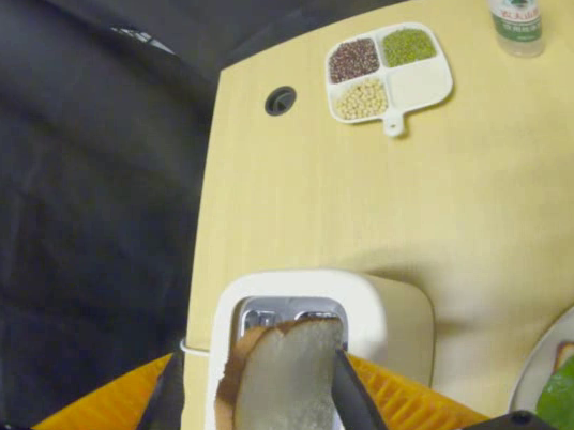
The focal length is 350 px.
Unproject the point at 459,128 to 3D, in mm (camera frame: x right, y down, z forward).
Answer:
(189, -108, 339)

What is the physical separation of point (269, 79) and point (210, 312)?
425 millimetres

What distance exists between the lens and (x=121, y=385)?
4.13 inches

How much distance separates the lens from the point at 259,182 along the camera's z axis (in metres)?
0.476

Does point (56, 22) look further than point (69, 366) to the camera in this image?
No

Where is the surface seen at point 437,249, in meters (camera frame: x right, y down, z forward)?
(0.147, 0.037, 0.319)

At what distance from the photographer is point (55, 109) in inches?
18.95

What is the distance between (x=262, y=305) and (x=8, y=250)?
496mm

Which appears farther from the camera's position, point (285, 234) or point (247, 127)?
point (247, 127)

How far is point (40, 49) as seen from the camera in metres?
0.428

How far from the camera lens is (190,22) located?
0.557 m

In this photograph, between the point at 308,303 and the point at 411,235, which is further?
the point at 411,235

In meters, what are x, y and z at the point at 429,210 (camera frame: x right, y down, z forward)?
(0.145, -0.006, 0.335)

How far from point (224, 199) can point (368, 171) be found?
8.67 inches

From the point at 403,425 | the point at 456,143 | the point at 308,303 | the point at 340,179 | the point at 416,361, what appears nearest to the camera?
the point at 403,425

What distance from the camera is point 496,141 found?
1.022 ft

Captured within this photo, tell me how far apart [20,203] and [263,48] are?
56.9cm

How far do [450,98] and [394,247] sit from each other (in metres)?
0.207

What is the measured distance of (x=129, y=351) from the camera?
62.5 centimetres

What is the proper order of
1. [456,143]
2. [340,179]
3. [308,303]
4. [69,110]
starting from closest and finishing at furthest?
[308,303]
[456,143]
[340,179]
[69,110]

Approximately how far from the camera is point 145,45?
580 millimetres

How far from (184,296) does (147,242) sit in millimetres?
175

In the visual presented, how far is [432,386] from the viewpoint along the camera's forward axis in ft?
0.898
